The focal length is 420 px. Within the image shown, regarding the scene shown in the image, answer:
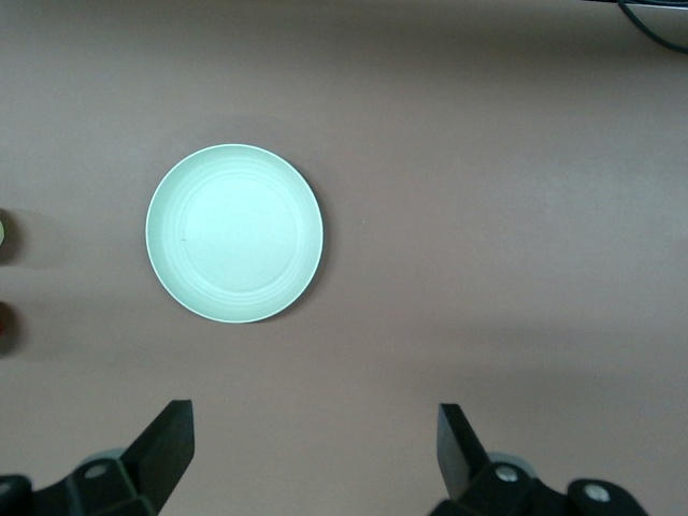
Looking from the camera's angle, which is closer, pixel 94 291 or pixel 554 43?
pixel 554 43

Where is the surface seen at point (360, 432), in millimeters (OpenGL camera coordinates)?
(19, -234, -561)

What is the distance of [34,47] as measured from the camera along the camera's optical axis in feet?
1.777

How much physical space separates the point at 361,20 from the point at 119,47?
0.318 metres

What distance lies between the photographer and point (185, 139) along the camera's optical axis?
544 millimetres

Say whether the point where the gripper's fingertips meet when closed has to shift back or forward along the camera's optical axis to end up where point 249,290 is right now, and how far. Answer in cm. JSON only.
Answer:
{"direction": "forward", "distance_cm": 38.4}

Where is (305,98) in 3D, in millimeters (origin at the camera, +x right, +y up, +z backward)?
(-53, 209, -537)

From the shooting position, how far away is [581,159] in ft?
1.748

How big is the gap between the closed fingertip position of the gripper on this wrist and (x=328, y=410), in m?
0.422

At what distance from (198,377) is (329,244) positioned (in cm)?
25.5

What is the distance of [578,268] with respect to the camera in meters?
0.541

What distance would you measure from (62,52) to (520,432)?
2.589 feet

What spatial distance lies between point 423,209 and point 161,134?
1.170 feet

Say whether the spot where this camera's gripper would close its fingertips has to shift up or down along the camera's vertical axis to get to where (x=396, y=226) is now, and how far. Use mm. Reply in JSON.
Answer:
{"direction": "up", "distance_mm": 103}

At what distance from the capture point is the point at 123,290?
0.559 metres

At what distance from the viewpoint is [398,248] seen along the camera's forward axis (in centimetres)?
54.6

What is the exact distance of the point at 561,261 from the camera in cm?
54.1

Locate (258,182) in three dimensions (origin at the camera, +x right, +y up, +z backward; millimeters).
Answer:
(-115, 101, -540)

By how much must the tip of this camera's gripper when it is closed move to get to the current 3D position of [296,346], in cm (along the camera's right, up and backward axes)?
(-5.7, -5.7, -39.3)

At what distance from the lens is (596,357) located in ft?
1.793

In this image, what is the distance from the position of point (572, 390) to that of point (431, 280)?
240 mm

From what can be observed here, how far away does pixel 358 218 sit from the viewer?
54.5 cm

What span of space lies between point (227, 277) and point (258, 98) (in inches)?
9.36
